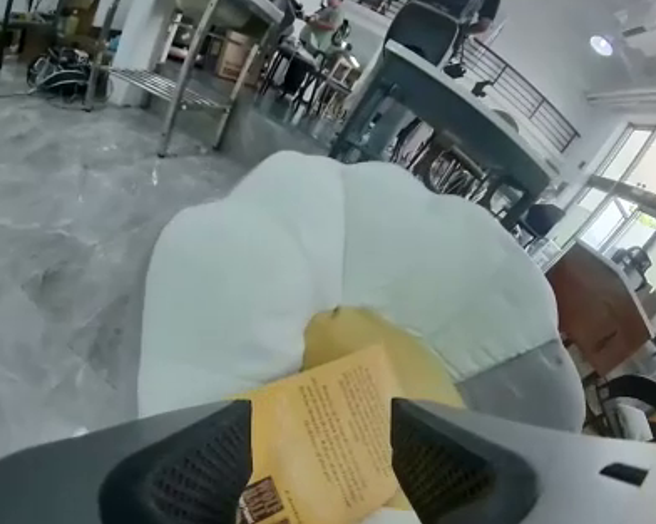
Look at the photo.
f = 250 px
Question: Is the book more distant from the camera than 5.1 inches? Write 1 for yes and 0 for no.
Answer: 1

